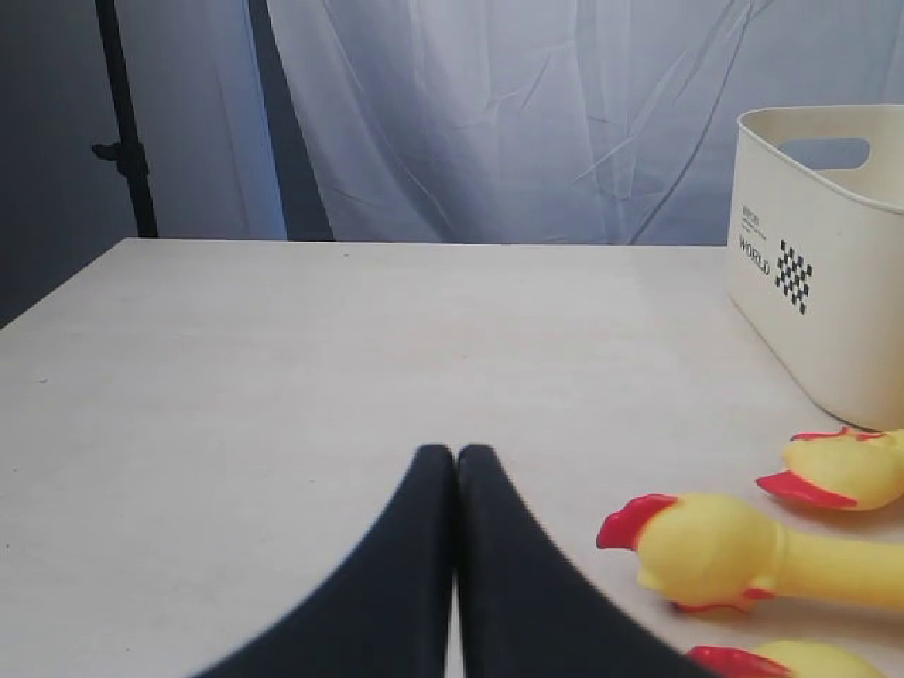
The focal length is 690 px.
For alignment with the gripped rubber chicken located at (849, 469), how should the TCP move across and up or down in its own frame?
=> 20 cm to the right, 13 cm down
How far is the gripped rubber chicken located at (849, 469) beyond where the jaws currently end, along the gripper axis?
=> about 20 cm
